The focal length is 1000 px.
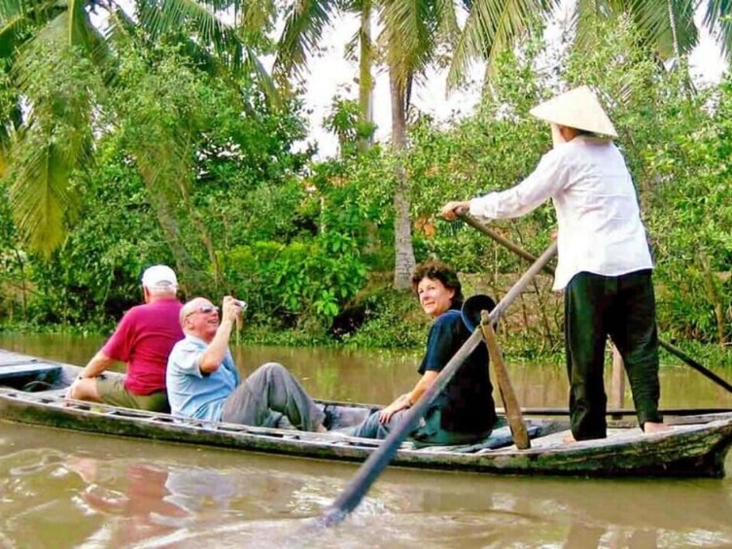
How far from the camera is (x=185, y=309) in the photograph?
5805mm

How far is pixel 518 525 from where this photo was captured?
14.1ft

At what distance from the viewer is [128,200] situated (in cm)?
1369

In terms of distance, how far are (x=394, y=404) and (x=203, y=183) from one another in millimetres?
8945

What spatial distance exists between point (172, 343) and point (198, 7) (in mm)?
8105

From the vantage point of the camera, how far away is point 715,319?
1152 centimetres

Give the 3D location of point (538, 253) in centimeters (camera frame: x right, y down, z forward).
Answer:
(183, -23, 1068)

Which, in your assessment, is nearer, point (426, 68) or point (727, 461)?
point (727, 461)

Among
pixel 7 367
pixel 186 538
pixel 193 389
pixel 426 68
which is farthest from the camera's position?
pixel 426 68

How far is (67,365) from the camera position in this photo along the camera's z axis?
8190 millimetres

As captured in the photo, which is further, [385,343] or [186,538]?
[385,343]

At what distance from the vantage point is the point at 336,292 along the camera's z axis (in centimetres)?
1443

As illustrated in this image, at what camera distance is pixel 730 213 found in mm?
9132

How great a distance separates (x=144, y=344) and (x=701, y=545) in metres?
3.68

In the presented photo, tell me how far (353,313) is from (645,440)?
10.1m

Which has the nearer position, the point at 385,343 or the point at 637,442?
the point at 637,442

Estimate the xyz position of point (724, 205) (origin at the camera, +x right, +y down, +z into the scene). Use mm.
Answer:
(3298, -634, 9203)

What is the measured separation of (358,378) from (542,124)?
3.14m

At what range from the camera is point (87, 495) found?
4869mm

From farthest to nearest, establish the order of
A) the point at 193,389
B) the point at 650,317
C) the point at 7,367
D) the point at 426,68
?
the point at 426,68
the point at 7,367
the point at 193,389
the point at 650,317

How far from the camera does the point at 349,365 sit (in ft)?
37.1

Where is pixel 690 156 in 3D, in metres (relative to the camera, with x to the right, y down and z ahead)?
(2.94, -1.07, 9.07)

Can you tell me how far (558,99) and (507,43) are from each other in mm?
6431
